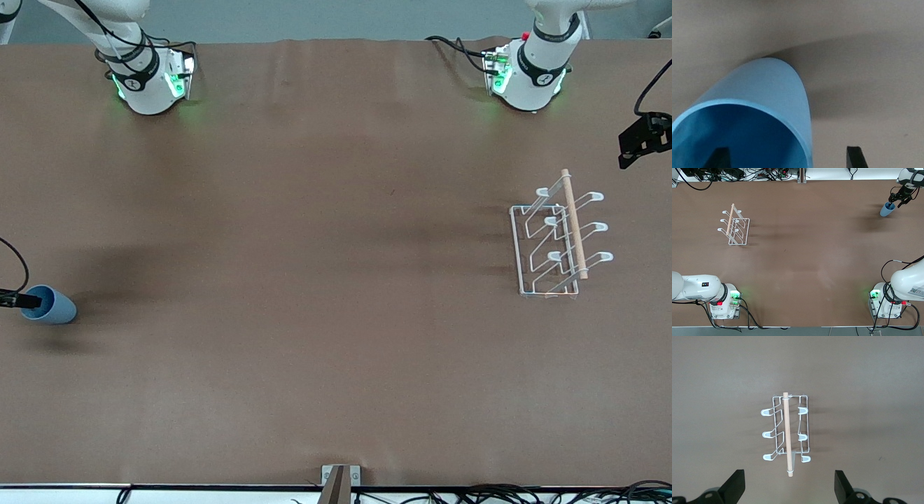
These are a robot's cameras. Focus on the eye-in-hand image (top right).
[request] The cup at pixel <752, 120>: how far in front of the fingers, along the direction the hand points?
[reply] About 3.4 inches
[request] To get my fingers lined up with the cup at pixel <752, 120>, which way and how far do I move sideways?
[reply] 1.4 inches to the left
